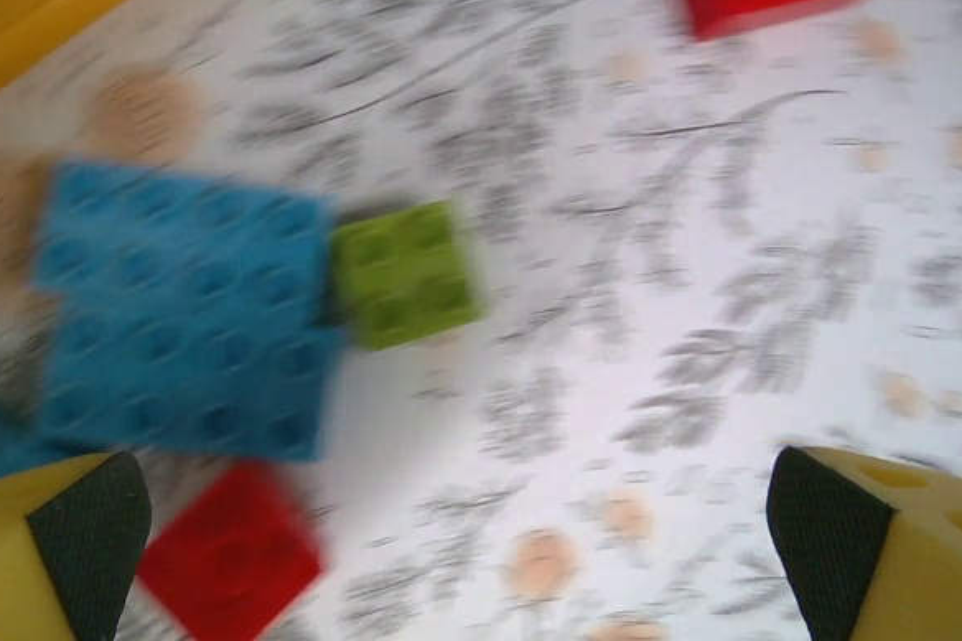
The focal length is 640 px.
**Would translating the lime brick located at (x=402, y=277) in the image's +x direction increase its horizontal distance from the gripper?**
no

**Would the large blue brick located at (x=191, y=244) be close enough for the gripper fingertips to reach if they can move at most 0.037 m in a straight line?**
no

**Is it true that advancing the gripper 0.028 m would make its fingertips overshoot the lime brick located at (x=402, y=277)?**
no

